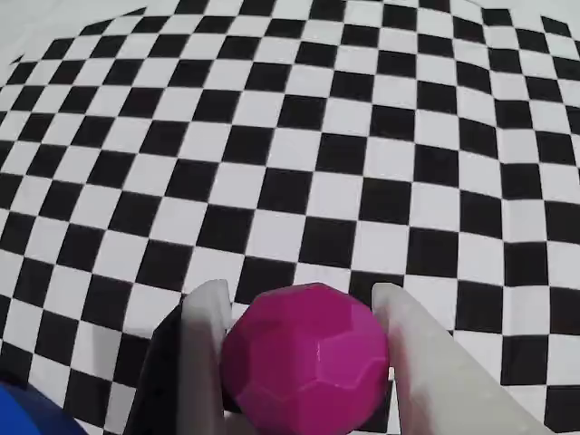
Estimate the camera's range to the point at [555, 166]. about 20.4 cm
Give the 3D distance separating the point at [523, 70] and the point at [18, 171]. about 26.9 cm
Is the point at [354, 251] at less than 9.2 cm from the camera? no
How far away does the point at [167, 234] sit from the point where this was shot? about 18.9 cm
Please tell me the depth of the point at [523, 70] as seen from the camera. about 23.7 cm
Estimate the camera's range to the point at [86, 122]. about 21.8 cm
